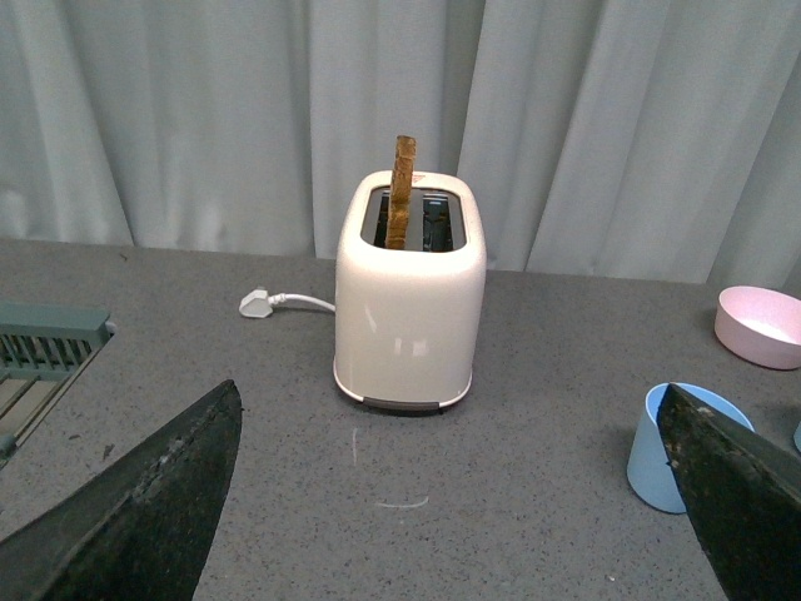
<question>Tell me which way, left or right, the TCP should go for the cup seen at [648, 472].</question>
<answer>I'm going with right.</answer>
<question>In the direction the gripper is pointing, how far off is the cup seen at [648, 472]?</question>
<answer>Around 8 inches to go.</answer>
